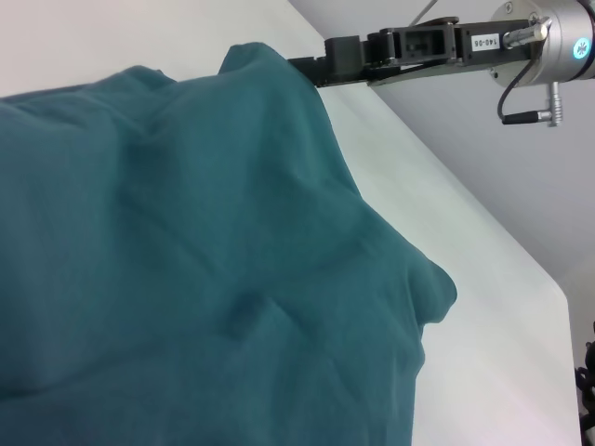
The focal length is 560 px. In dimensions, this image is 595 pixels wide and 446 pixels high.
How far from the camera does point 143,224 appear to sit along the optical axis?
237 millimetres

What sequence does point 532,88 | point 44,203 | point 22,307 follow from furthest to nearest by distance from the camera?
point 532,88 > point 44,203 > point 22,307

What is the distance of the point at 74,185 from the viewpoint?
0.23 m

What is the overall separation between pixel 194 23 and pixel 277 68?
221 mm

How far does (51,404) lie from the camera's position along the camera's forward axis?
0.16 metres

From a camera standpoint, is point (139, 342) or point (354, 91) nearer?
point (139, 342)

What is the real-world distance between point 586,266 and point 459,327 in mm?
416

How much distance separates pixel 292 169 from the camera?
0.916 feet

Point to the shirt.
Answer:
(185, 260)

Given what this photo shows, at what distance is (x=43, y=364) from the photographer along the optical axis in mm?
167

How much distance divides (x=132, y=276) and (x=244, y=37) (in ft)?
1.29

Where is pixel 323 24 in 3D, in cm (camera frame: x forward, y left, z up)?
(80.4, -4.5, 28.7)

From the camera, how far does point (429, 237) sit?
0.53m

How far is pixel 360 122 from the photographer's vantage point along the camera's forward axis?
0.63 m

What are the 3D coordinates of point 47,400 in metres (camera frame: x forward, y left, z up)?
(0.160, 0.068, -0.049)

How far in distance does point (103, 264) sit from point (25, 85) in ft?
0.40

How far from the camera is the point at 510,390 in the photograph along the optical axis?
428 millimetres

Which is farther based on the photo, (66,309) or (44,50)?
(44,50)
